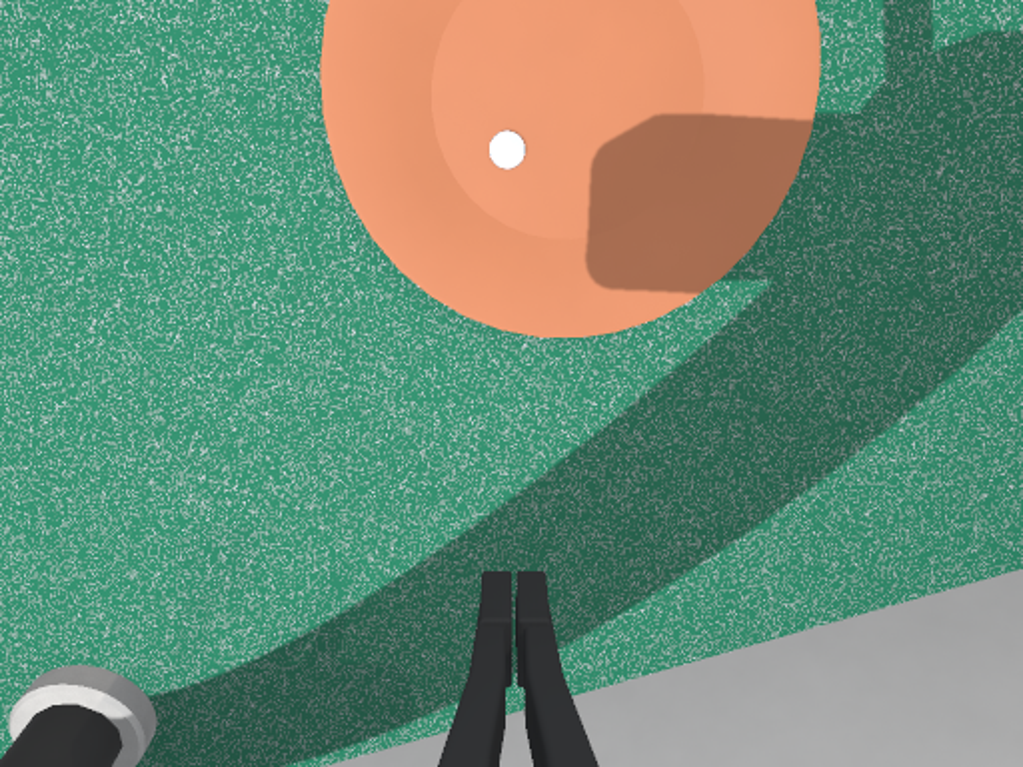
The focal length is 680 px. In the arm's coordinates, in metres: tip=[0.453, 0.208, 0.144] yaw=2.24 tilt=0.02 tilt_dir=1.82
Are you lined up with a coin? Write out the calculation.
Coin: pixel (506, 150)
Where the gripper would land: (501, 317)
Gap right in the picture ≈ 0.002 m
Gap up in the picture ≈ 0.084 m
Picture right, in the arm's axes = (cos(yaw), sin(yaw)) = (cos(2.24), sin(2.24)) = (-0.620, 0.784)
Picture up, in the arm's axes = (-sin(yaw), cos(yaw)) = (-0.784, -0.620)
Move = gap right * picture right + gap up * picture up = 0.002 * (-0.620, 0.784) + 0.084 * (-0.784, -0.620) = (-0.067, -0.051) m
Goal = tip + move = (0.453, 0.208) + (-0.067, -0.051) = (0.386, 0.157) m
Distance to move = sqrt((-0.067)^2 + (-0.051)^2) = 0.084 m
Lined up (within 0.02 m)? 0.084 >= 0.02, so no
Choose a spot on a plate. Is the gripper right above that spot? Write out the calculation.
Plate: pixel (602, 132)
Where the gripper would land: (501, 317)
Gap right in the picture ≈ 0.050 m
Gap up in the picture ≈ 0.093 m
Picture right, in the arm's axes = (cos(yaw), sin(yaw)) = (cos(2.24), sin(2.24)) = (-0.620, 0.784)
Picture up, in the arm's axes = (-sin(yaw), cos(yaw)) = (-0.784, -0.620)
Move = gap right * picture right + gap up * picture up = 0.050 * (-0.620, 0.784) + 0.093 * (-0.784, -0.620) = (-0.104, -0.018) m
Goal = tip + move = (0.453, 0.208) + (-0.104, -0.018) = (0.349, 0.190) m
Distance to move = sqrt((-0.104)^2 + (-0.018)^2) = 0.106 m
Lined up (within 0.02 m)? 0.106 >= 0.02, so no
